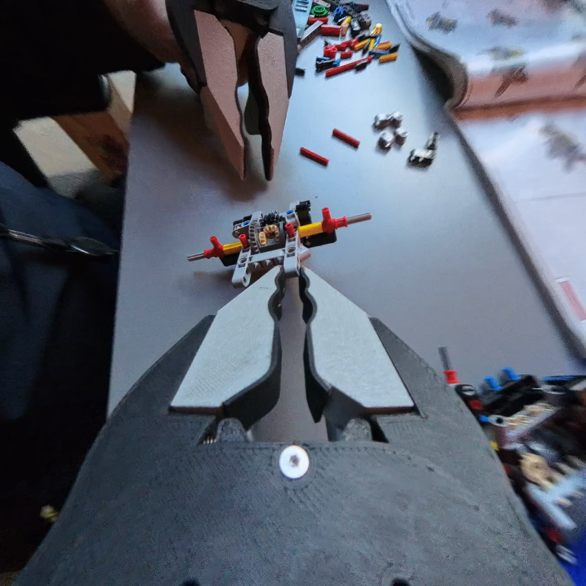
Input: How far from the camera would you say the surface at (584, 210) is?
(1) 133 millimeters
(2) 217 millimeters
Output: 2
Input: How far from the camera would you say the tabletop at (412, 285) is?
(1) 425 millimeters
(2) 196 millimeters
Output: 2
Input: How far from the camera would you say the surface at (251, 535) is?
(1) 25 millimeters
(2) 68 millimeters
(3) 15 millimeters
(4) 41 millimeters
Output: 4
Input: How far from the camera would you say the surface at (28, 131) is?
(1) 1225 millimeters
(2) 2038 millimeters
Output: 1
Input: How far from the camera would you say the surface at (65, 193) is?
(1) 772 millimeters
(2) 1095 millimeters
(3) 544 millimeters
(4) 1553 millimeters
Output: 2
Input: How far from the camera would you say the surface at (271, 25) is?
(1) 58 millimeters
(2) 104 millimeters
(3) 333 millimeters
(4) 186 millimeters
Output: 4
